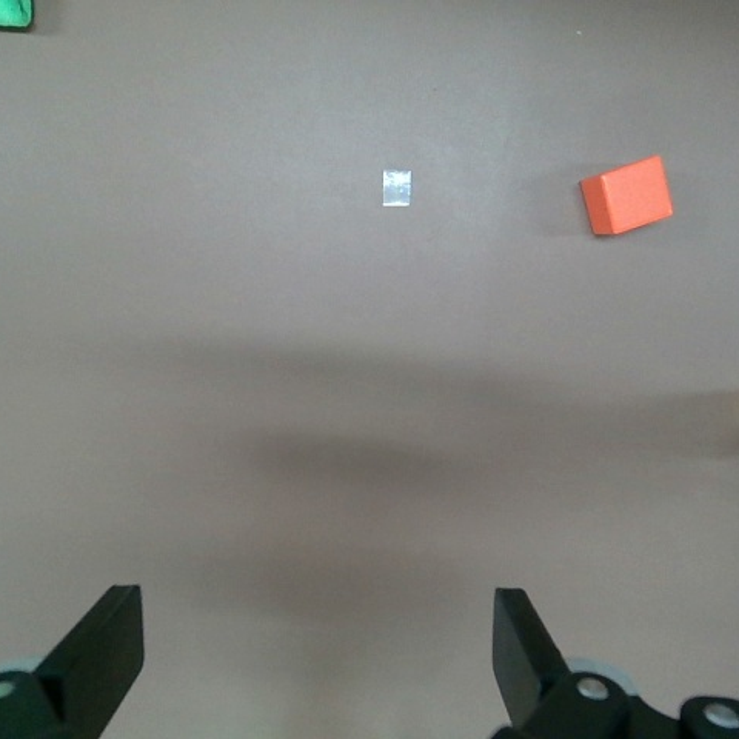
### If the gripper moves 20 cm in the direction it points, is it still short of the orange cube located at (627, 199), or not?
yes

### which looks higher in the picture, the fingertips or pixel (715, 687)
the fingertips

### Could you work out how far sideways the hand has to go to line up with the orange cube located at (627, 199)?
right by 22.8 cm

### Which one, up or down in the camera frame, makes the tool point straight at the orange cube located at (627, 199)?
up

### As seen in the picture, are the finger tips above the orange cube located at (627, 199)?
no

